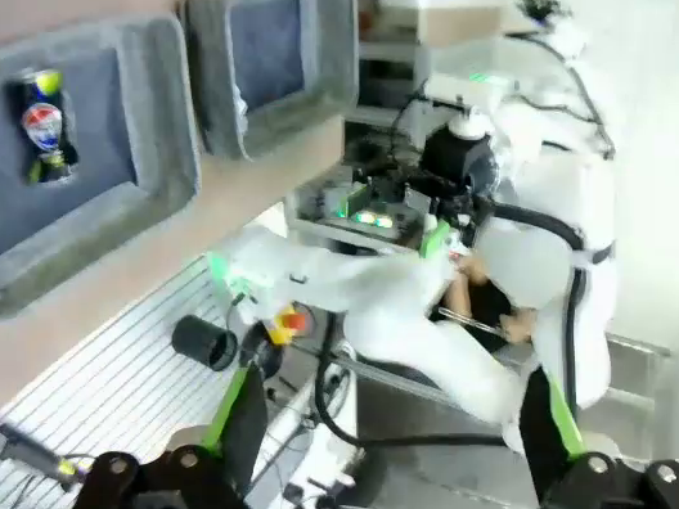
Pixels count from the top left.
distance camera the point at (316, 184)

2.53 meters.

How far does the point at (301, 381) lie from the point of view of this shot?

1.20 meters.

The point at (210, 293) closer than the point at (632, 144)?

Yep.

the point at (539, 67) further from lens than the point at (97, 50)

Yep.

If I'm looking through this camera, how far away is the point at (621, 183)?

2.76 meters.

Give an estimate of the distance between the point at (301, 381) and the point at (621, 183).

2.69 meters.

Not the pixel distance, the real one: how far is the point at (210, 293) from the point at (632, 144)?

2.88 meters.

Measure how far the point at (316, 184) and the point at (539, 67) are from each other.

1.62 meters.

